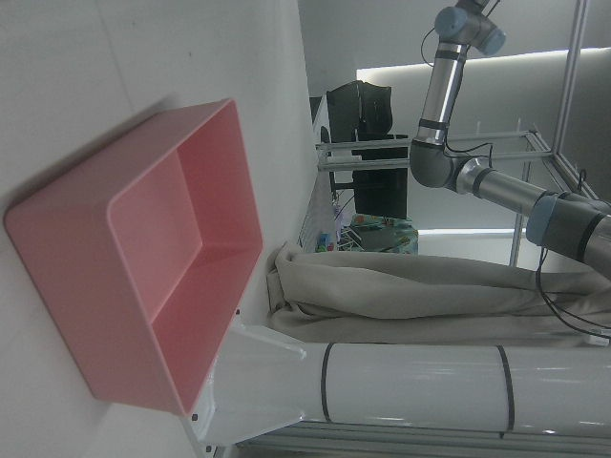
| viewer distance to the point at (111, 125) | 19 inches. |
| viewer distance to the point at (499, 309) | 41 inches. |
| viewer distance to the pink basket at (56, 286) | 14 inches. |
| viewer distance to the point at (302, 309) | 42 inches. |
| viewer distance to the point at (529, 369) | 24 inches. |
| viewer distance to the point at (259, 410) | 27 inches. |
